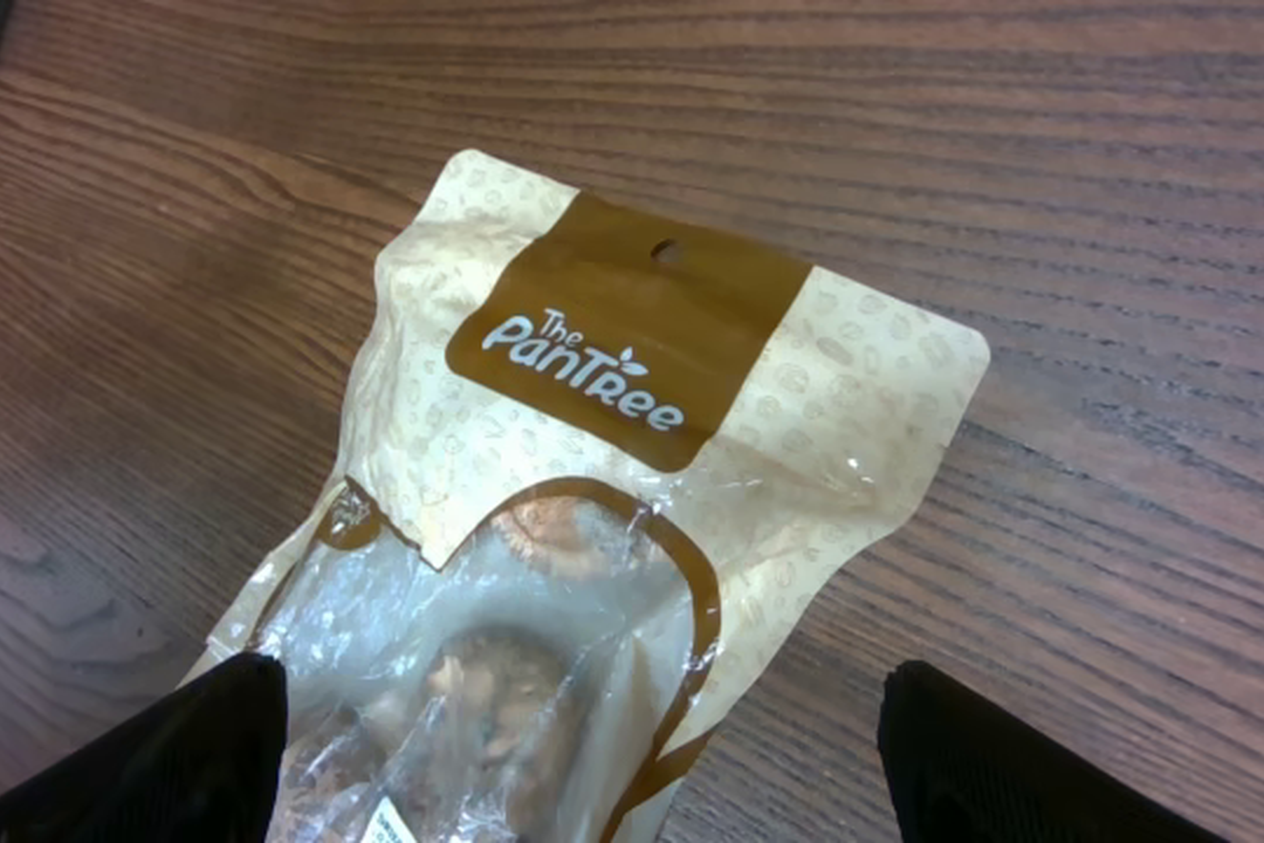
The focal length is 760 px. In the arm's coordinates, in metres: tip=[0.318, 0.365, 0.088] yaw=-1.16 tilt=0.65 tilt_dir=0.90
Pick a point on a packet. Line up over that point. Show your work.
Packet: at (654, 410)
Going straight down, the gripper lands at: (708, 621)
Gap right in the image ≈ -0.010 m
Gap up in the image ≈ 0.046 m
Image right, in the arm's axes = (cos(yaw), sin(yaw)) = (cos(-1.16), sin(-1.16)) = (0.399, -0.917)
Image up, in the arm's axes = (-sin(yaw), cos(yaw)) = (0.917, 0.399)
Move = gap right × image right + gap up × image up = -0.010 × (0.399, -0.917) + 0.046 × (0.917, 0.399) = (0.038, 0.028) m
New position = tip + move = (0.318, 0.365) + (0.038, 0.028) = (0.356, 0.393) m
Length of the move = √(0.038² + 0.028²) = 0.047 m
Lined up to begin with (within 0.02 m)? 0.047 ≥ 0.02, so no
